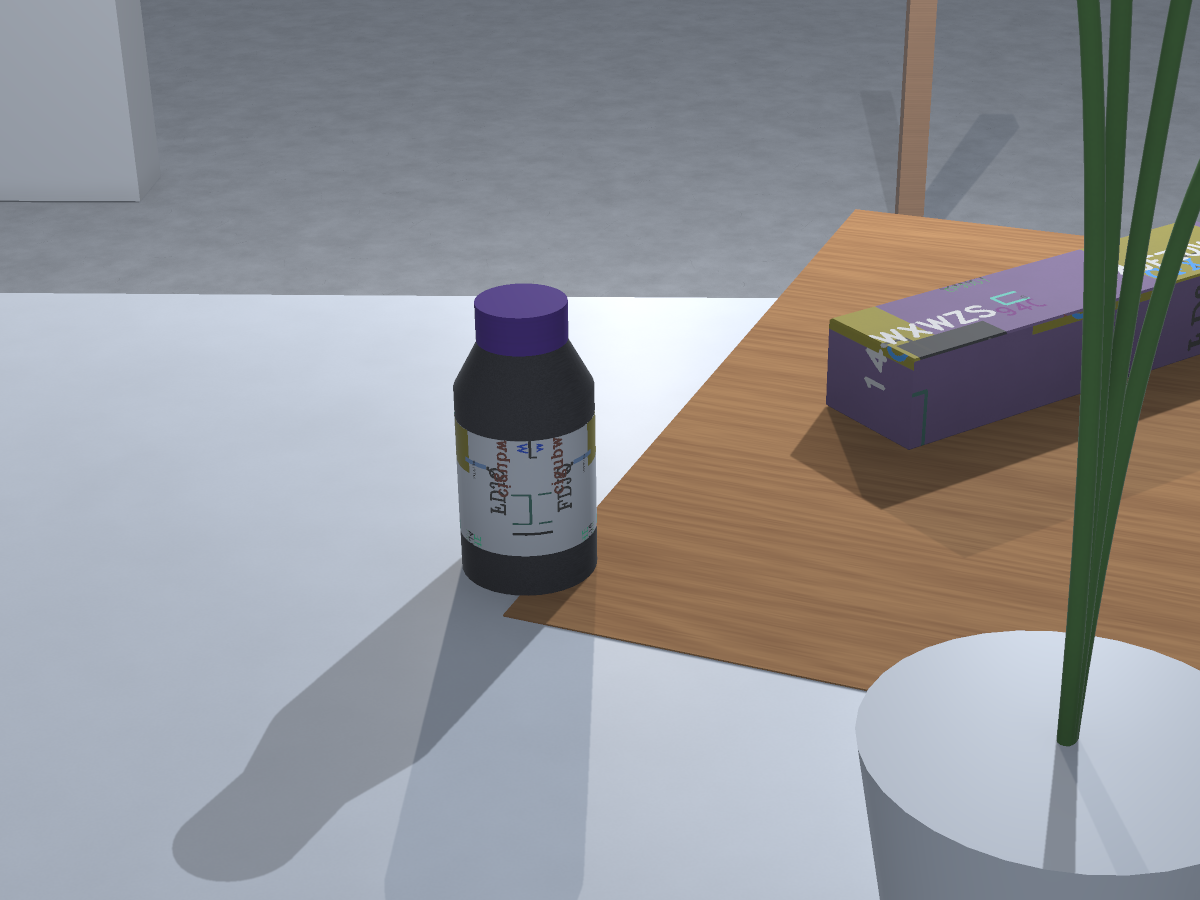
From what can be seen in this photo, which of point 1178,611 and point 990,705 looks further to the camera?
point 1178,611

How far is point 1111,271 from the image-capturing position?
374mm

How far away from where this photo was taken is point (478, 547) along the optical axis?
2.089 ft

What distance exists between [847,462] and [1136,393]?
324mm

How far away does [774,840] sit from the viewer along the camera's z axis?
52.0cm

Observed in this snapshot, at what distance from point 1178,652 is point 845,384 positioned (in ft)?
0.64

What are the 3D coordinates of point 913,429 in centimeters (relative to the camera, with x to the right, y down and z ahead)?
(11.8, -0.8, 72.7)

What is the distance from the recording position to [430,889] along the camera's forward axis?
1.653ft

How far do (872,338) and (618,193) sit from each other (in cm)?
259.8

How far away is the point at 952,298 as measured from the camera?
76.7 centimetres

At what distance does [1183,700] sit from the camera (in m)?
0.43

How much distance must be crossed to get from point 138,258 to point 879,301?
7.716 feet

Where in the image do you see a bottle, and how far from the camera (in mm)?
[525, 446], 613 mm

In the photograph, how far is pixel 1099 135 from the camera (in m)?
0.36

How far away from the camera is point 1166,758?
0.41 metres

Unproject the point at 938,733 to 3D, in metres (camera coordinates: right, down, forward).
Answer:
(0.074, 0.062, 0.422)

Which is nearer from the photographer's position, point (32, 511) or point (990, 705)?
point (990, 705)

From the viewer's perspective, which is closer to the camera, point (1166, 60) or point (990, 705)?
point (1166, 60)
